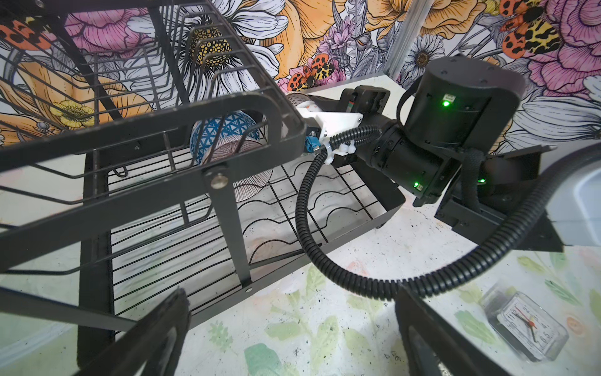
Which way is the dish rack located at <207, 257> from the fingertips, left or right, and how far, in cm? left 12.2 cm
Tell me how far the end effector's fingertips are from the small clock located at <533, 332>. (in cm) approximately 38.4 cm
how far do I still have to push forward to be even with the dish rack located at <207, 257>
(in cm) approximately 16.9 cm
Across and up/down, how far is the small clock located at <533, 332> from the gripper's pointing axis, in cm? right 31.4 cm; down 19.8 cm
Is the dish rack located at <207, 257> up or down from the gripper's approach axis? down
